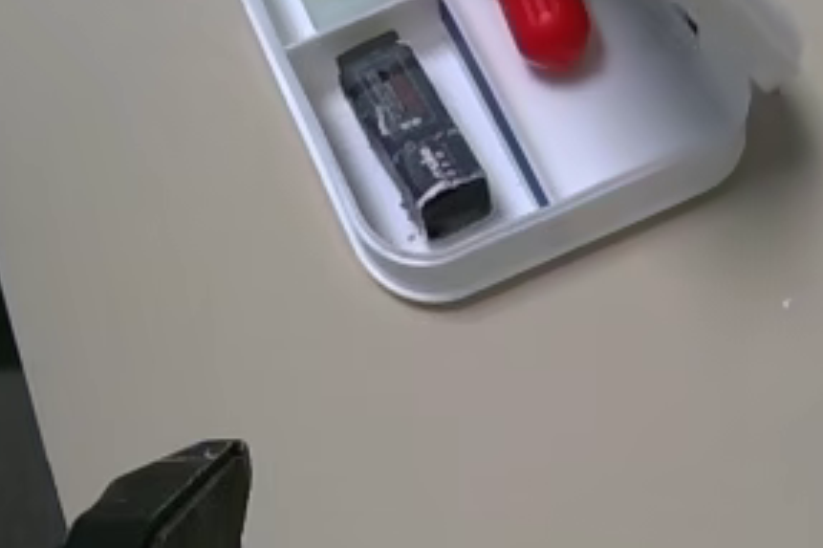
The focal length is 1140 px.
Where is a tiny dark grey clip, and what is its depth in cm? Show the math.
Pixel: (411, 133)
Opposite edges: (377, 153), (452, 116)
Apparent size = sqrt((452 - 377)**2 + (153 - 116)**2) = 84 px
Real size ~ 1.7 cm
Depth = focal length * real size / apparent size = 1140 * 1.7 / 84 = 23.1 cm
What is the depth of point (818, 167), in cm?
23.4
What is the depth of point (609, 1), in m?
0.25
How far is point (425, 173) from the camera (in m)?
0.23
